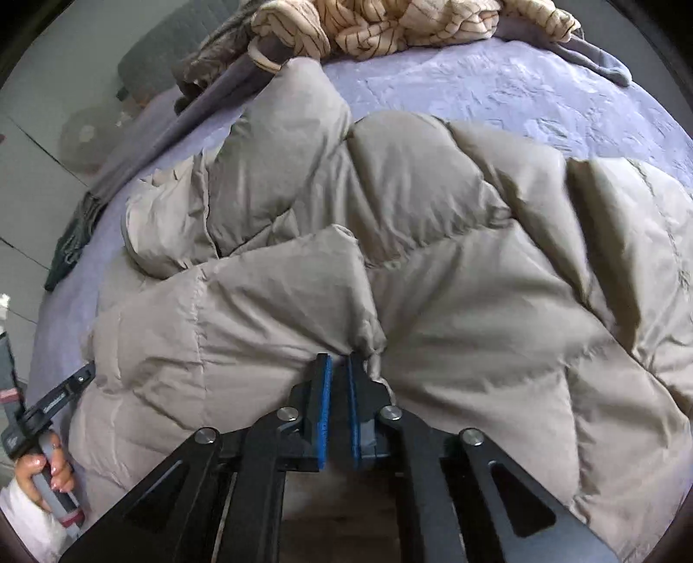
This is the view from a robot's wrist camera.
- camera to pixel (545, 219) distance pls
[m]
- 0.086 metres
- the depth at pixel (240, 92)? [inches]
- 13.5 inches
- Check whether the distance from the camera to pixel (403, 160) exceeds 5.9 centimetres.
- Yes
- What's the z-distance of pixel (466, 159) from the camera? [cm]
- 10.9 centimetres
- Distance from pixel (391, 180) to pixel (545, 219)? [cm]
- 7.5 centimetres
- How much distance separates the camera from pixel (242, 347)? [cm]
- 11.4 centimetres
